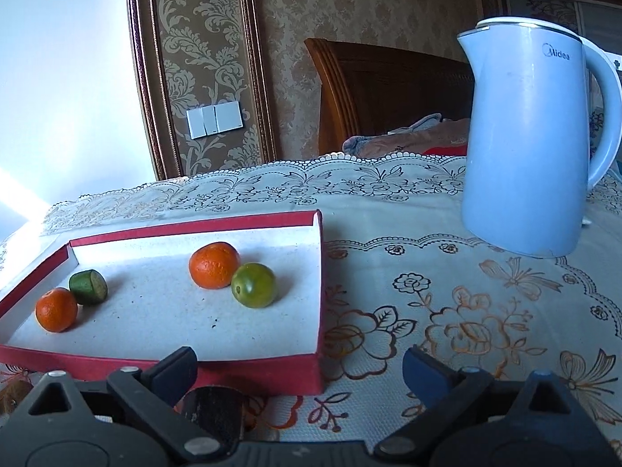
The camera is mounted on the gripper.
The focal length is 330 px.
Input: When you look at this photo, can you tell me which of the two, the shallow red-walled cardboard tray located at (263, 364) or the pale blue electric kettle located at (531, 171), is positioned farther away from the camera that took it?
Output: The pale blue electric kettle
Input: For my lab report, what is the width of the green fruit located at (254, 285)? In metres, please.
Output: About 0.033 m
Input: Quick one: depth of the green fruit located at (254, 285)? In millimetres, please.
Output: About 239 mm
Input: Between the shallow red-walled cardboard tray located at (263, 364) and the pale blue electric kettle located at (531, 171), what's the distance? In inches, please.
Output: About 11.4 in
